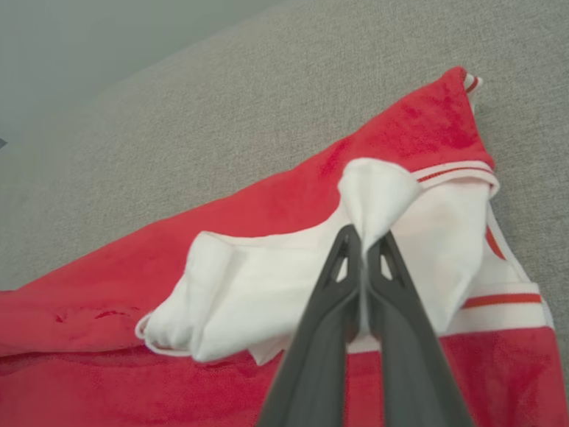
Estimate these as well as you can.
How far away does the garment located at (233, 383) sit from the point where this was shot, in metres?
0.188 metres
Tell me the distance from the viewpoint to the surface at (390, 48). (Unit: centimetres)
24.2 centimetres
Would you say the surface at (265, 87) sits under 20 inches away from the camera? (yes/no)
yes
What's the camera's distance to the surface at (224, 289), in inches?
5.3 inches
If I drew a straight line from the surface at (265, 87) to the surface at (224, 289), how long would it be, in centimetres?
20.1 centimetres
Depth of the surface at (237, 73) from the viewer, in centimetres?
32.6 centimetres
